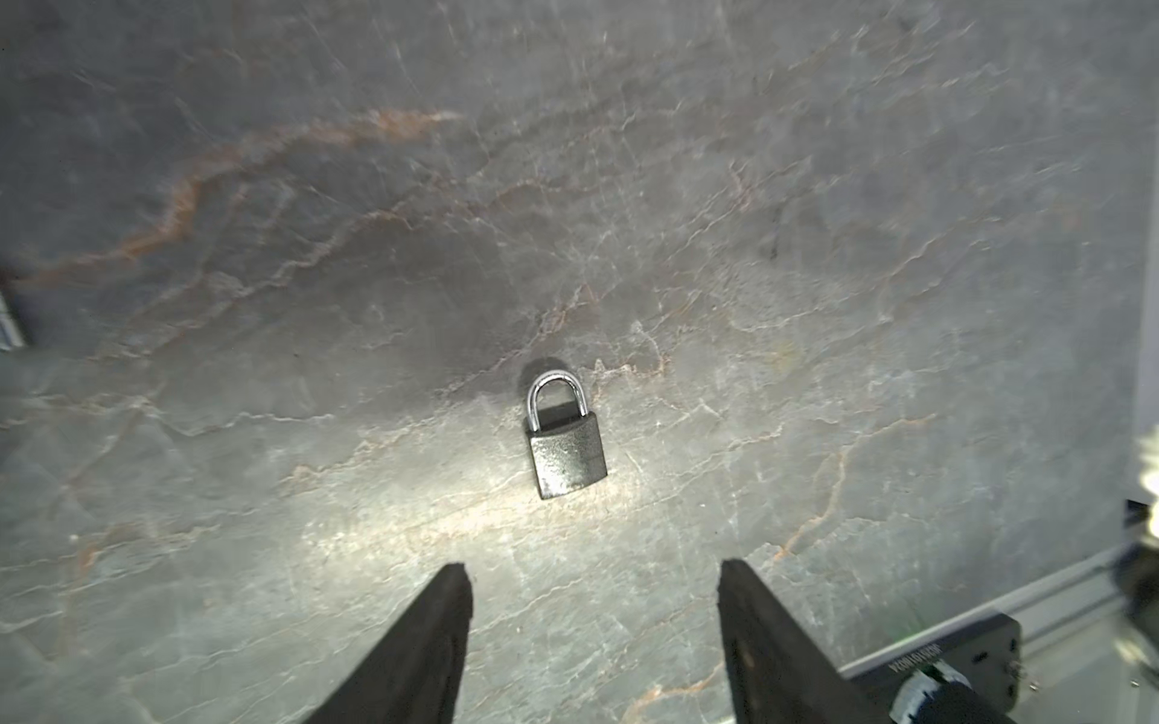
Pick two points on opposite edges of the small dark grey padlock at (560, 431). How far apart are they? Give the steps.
Physical size ≈ 3.0 cm
Opposite edges: (528, 438), (597, 425)
Apparent size = √((597 - 528)² + (438 - 425)²) = 70 px
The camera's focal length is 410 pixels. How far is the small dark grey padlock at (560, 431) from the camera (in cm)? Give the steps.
Distance = focal length · physical size / apparent size = 410 · 3.0 / 70 = 17.6 cm
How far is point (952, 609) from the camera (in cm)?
28.2
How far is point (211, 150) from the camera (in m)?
0.141
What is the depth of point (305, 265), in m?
0.152
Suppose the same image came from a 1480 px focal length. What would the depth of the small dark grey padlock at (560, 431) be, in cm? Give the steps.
Distance = focal length · physical size / apparent size = 1480 · 3.0 / 70 = 63.4 cm
